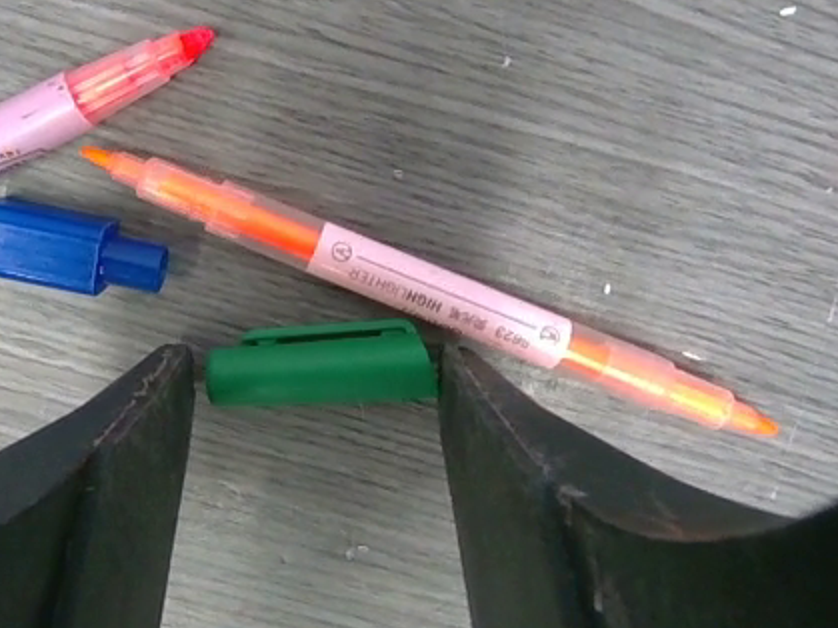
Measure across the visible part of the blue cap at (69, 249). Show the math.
Physical size ≈ 1.4 cm
Edges: (61, 289), (77, 213)
Size in the image = √((77 − 61)² + (289 − 213)²) = 78 px
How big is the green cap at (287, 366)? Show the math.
Physical size ≈ 4.1 cm
Edges: (207, 371), (431, 358)
Size in the image = √((431 − 207)² + (371 − 358)²) = 224 px
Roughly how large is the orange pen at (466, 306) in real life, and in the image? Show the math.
Physical size ≈ 14.1 cm
Edges: (82, 152), (776, 431)
Size in the image = √((776 − 82)² + (431 − 152)²) = 748 px
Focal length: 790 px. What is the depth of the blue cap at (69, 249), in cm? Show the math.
Distance from the camera = focal length × physical size / size in the image = 790 × 1.4 / 78 = 14.2 cm
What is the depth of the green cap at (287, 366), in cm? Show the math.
Distance from the camera = focal length × physical size / size in the image = 790 × 4.1 / 224 = 14.5 cm
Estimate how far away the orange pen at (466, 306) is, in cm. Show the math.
Distance from the camera = focal length × physical size / size in the image = 790 × 14.1 / 748 = 14.9 cm
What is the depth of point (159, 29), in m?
0.14
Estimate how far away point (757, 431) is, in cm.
15.0
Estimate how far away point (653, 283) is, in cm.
14.6
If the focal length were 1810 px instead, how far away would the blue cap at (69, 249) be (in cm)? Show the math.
Distance from the camera = focal length × physical size / size in the image = 1810 × 1.4 / 78 = 32.5 cm
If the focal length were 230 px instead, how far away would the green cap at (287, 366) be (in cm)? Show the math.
Distance from the camera = focal length × physical size / size in the image = 230 × 4.1 / 224 = 4.2 cm
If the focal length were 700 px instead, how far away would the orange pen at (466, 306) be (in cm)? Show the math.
Distance from the camera = focal length × physical size / size in the image = 700 × 14.1 / 748 = 13.2 cm
